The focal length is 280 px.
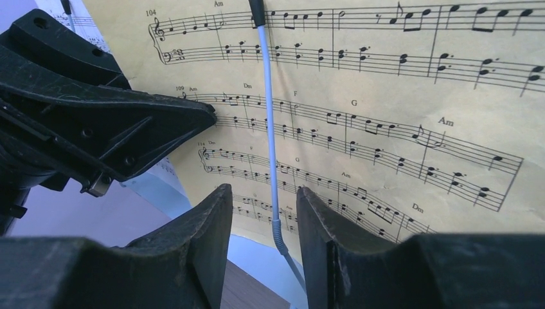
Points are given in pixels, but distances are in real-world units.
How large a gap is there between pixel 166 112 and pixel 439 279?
0.16 meters

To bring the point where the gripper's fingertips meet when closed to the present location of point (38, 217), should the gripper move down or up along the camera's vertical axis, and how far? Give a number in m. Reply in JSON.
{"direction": "down", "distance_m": 0.121}

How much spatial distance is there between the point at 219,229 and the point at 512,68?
0.11m

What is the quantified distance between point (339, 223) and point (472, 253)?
60 mm

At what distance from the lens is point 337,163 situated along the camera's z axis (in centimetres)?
14.4

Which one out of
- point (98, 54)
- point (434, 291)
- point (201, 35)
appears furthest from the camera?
point (98, 54)

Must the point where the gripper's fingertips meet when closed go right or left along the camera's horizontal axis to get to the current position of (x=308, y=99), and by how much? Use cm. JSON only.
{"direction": "right", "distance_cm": 2.2}

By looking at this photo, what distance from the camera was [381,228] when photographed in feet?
0.47

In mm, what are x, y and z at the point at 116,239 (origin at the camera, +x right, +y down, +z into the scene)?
(-445, 237, 805)

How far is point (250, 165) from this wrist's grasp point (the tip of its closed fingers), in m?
0.04

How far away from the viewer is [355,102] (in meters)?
0.12

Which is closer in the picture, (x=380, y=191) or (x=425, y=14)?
(x=425, y=14)

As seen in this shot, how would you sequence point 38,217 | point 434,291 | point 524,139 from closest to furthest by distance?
point 434,291
point 524,139
point 38,217

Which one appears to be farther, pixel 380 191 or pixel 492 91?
pixel 380 191

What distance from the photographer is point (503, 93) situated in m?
0.08

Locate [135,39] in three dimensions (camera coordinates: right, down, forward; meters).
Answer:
(-0.075, -0.067, 0.156)

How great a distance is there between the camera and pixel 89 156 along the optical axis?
165 millimetres

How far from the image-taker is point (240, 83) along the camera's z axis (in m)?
0.15

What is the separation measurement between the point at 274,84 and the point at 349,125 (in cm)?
4.3

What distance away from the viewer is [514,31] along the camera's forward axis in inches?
3.01

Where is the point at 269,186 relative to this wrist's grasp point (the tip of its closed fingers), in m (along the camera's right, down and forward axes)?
(0.003, 0.001, 0.039)

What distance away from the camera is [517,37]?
7.7cm

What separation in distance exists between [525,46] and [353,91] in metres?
0.05

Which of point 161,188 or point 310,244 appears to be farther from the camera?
point 161,188

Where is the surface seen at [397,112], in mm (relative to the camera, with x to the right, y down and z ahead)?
(51, -18, 109)

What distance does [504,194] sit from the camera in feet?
0.31

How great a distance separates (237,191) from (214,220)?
11.3 cm
